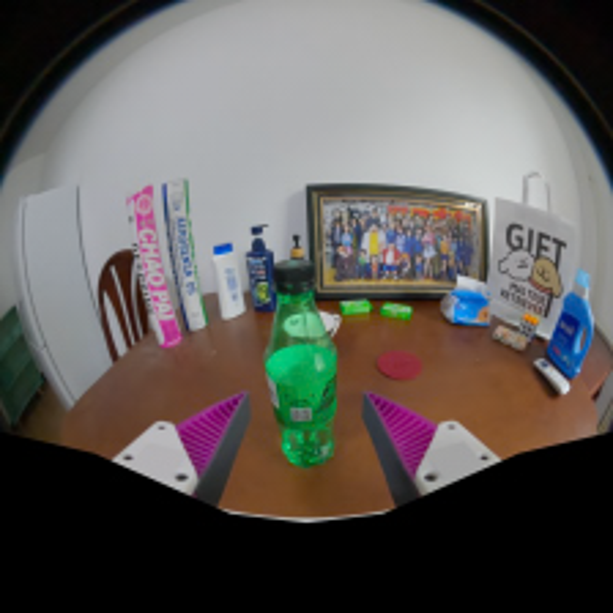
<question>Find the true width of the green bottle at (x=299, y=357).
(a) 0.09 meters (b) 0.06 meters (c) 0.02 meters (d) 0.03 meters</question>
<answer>b</answer>
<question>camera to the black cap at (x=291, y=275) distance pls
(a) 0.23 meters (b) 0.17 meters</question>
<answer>b</answer>
